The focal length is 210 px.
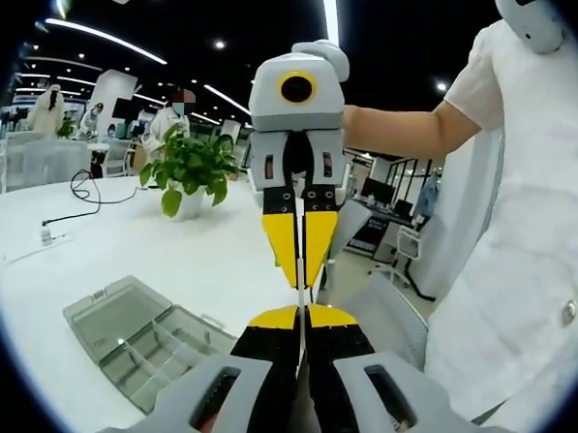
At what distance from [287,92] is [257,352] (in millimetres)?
158

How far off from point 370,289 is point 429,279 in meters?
2.26

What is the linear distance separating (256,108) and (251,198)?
1.21 m

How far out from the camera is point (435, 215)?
2195 millimetres

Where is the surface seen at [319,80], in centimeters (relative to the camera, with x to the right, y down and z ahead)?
(2.1, -10.0, 12.5)

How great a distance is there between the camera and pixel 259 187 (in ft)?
0.48

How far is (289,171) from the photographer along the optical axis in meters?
0.16

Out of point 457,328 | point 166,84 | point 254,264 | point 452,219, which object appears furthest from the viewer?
point 166,84

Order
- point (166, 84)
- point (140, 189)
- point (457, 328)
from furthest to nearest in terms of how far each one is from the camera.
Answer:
point (166, 84) → point (140, 189) → point (457, 328)

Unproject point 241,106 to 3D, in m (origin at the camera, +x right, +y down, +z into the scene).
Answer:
(-1.312, -2.956, 4.822)

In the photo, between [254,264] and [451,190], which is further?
[451,190]

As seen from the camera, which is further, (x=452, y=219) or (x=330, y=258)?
(x=452, y=219)

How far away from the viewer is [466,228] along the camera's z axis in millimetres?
1510

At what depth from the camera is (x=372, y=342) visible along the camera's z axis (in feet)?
0.67

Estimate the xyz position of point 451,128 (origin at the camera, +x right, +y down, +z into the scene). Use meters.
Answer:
(0.271, -0.149, 0.238)

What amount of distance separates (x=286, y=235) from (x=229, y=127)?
5747 mm

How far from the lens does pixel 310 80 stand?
0.405 feet

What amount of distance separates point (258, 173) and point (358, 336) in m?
0.13

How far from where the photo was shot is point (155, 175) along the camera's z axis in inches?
22.04

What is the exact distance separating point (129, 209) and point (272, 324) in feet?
2.43

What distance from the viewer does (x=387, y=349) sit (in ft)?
0.58

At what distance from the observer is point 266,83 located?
0.13 m
